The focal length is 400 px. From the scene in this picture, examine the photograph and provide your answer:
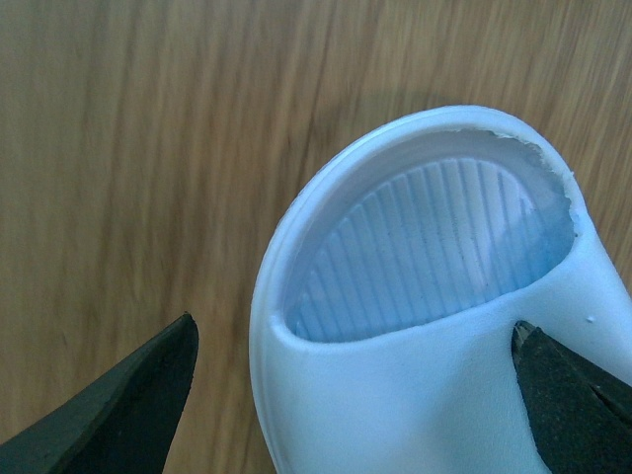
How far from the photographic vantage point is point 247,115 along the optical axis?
0.377ft

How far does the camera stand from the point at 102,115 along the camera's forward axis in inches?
4.57

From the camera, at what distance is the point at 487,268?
0.348 feet

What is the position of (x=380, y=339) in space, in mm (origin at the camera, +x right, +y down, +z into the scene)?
(16, 25, 101)

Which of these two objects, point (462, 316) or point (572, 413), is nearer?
point (572, 413)

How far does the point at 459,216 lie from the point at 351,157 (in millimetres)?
34

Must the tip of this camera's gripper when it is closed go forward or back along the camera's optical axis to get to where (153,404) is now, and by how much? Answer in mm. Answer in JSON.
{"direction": "back", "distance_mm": 24}

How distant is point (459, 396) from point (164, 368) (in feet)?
0.238

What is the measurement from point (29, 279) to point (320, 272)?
94 mm

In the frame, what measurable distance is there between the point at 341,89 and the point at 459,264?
60mm

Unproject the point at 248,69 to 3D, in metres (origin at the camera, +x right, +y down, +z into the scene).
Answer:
(-0.020, -0.050, 0.113)

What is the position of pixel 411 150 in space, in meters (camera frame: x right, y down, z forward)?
(0.024, -0.023, 0.100)

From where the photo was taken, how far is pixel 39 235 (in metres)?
0.122

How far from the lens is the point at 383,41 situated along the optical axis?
11.2cm

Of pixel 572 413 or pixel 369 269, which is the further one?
pixel 369 269

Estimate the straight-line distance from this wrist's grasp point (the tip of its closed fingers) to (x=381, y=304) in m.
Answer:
0.012

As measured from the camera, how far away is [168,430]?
8.5 centimetres

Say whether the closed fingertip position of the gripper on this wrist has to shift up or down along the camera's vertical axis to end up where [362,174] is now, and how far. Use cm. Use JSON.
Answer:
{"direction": "up", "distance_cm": 3.9}

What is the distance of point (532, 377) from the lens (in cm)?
8.8

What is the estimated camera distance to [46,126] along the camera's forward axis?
0.117 meters

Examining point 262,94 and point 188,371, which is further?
point 262,94

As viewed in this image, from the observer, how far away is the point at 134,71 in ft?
0.375

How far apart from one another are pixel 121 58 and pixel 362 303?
9.9 centimetres

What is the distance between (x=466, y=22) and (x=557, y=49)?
0.091 ft

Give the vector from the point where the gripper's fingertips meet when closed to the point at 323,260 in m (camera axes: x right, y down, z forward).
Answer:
(-0.007, -0.016, 0.006)
